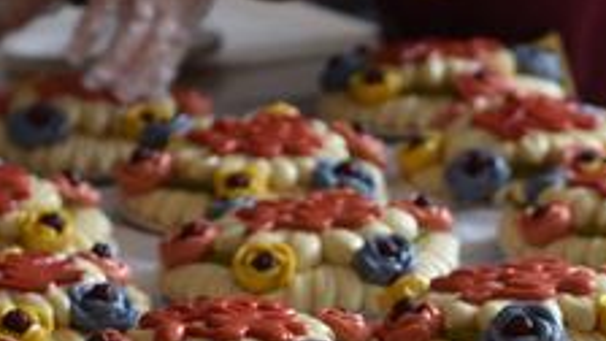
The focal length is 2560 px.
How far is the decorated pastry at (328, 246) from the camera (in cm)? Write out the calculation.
Opposite edges: (159, 244), (459, 263)
Real size ≈ 24.8 cm
Size in the image = √((459 − 159)² + (263 − 244)²) = 301 px
Distance from the camera = focal length × real size ÷ size in the image = 2560 × 24.8 ÷ 301 = 210.9 cm
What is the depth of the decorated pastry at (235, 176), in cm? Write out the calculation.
Opposite edges: (114, 191), (383, 145)
Real size ≈ 25.3 cm
Size in the image = √((383 − 114)² + (191 − 145)²) = 273 px
Distance from the camera = focal length × real size ÷ size in the image = 2560 × 25.3 ÷ 273 = 237.2 cm
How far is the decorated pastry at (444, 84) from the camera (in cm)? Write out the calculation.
Opposite edges: (319, 97), (569, 77)
Real size ≈ 26.1 cm
Size in the image = √((569 − 319)² + (97 − 77)²) = 251 px
Distance from the camera = focal length × real size ÷ size in the image = 2560 × 26.1 ÷ 251 = 266.2 cm
